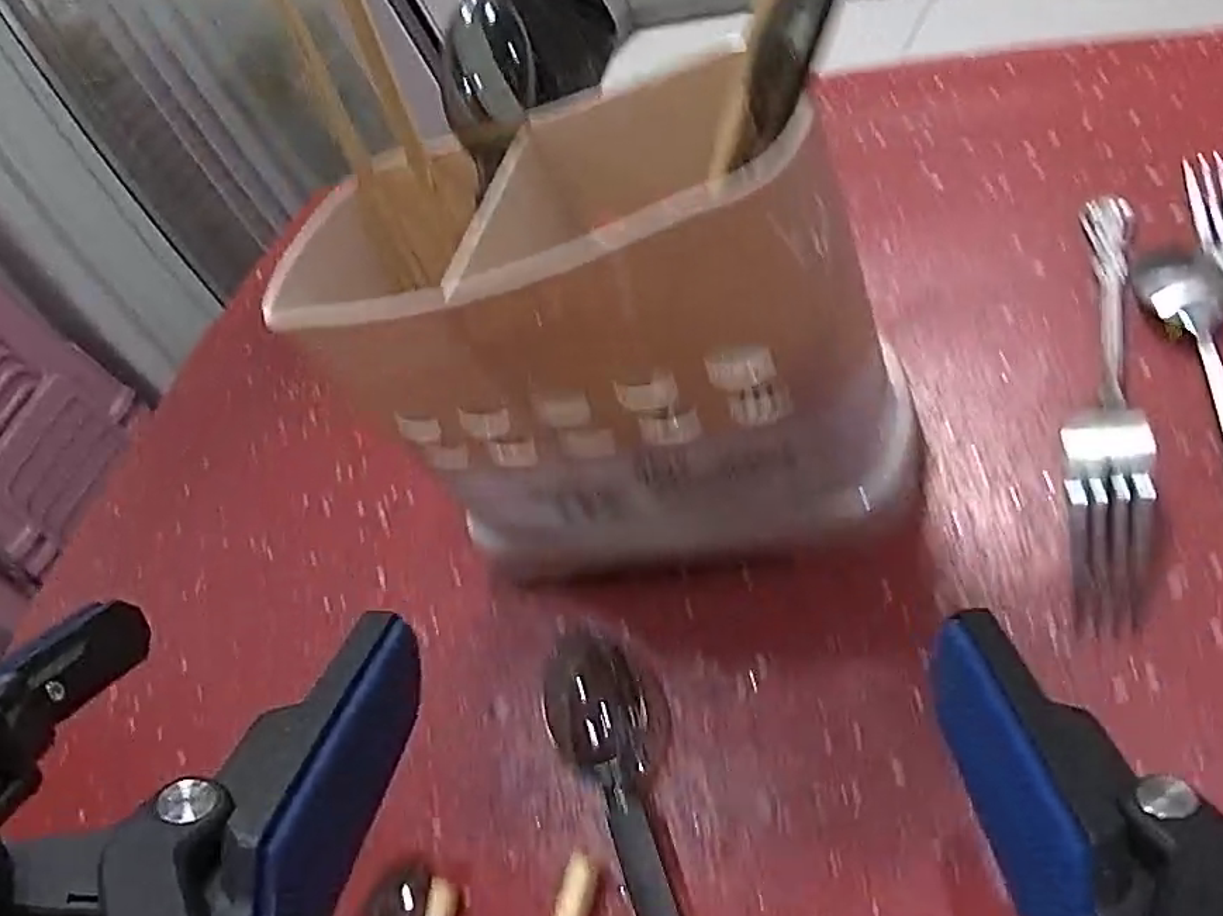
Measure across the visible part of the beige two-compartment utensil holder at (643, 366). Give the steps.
Actual size ≈ 13.5 cm
Edge pixels: (516, 144), (654, 562)
Apparent size = √((654 - 516)² + (562 - 144)²) = 440 px
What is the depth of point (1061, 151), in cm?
34.6
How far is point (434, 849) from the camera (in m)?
0.24
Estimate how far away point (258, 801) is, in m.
0.08
